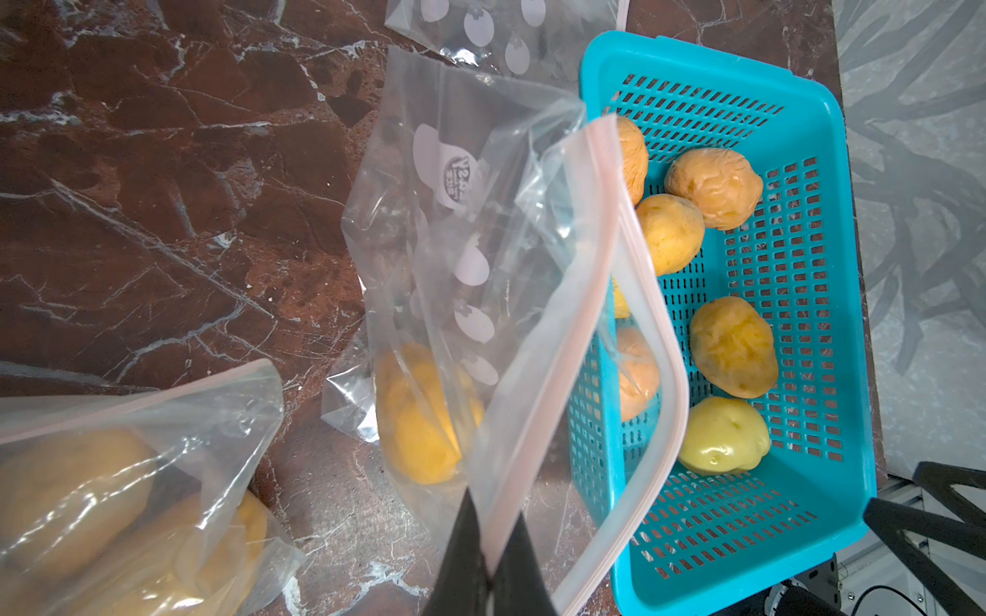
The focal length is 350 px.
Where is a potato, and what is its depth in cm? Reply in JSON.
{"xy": [734, 355], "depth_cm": 31.0}
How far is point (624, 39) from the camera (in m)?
0.221
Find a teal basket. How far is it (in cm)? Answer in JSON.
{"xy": [731, 533], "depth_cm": 27.0}
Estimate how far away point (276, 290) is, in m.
0.243
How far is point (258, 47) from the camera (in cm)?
24.6
